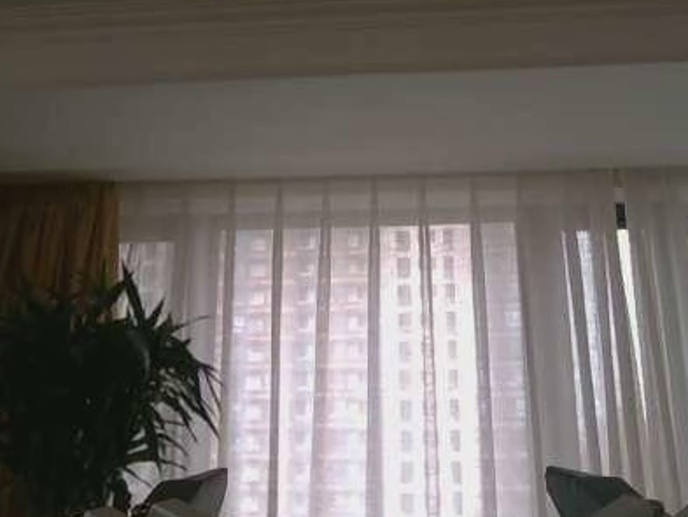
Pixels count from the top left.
The camera sees the tall plant near (81, 400) at a depth of 1.70m.
The camera sees the spot at pixel (494, 165) at a depth of 2.47m.
The camera sees the spot at pixel (629, 49) at a depth of 1.82m.
The camera sees the spot at pixel (370, 424) at a depth of 2.39m.
The camera sees the spot at pixel (541, 230) at a depth of 2.59m.
The camera sees the spot at pixel (63, 97) at a depth of 1.98m.
